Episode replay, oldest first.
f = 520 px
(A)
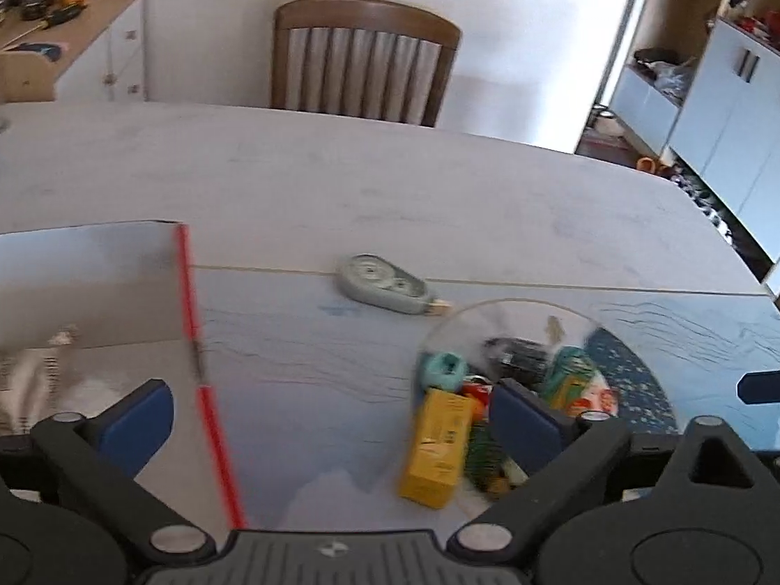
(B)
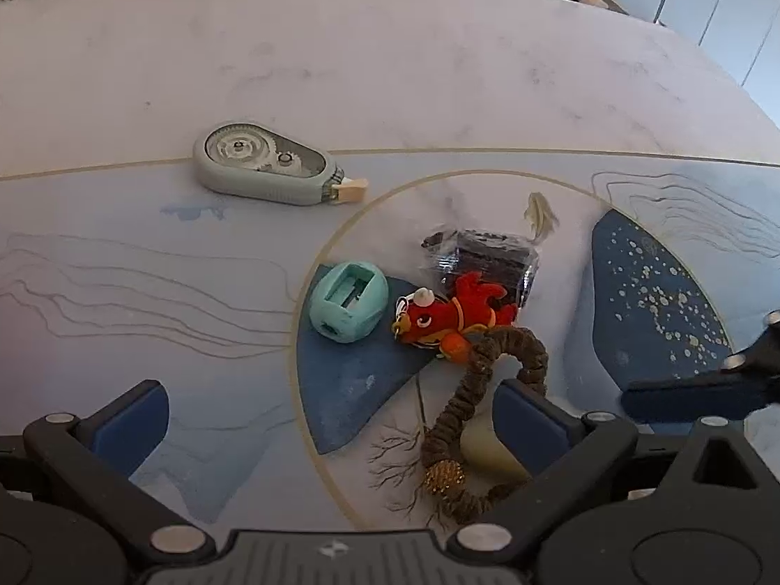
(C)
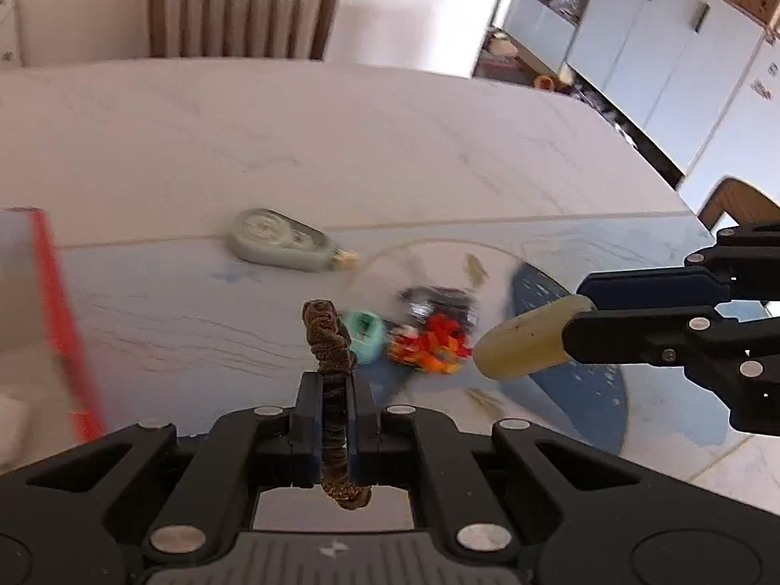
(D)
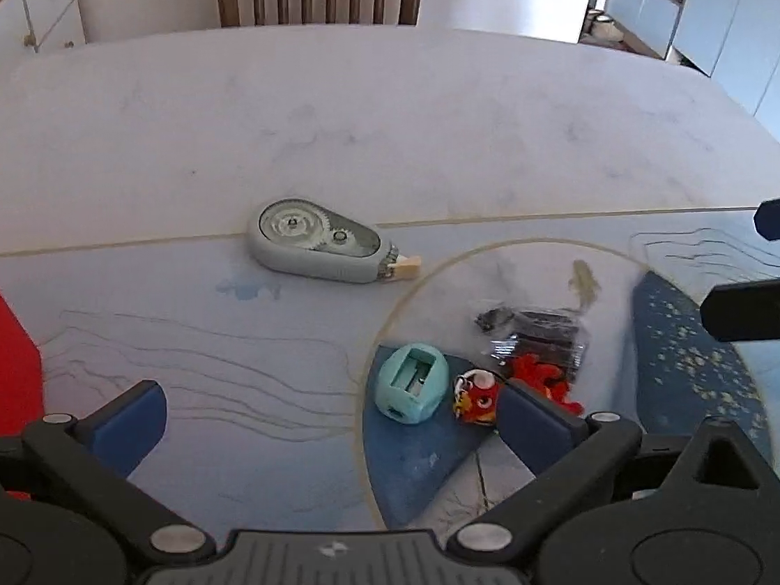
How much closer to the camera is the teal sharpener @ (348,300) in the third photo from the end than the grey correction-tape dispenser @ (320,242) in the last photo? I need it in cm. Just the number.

5.7

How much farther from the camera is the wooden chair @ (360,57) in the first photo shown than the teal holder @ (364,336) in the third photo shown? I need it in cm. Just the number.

87.1

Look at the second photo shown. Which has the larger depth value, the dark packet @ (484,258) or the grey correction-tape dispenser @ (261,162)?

grey correction-tape dispenser

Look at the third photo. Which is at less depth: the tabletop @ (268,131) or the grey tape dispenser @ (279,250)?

grey tape dispenser

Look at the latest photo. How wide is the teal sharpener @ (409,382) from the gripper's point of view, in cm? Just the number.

3.1

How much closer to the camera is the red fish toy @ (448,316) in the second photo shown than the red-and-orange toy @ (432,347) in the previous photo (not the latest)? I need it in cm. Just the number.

12.3

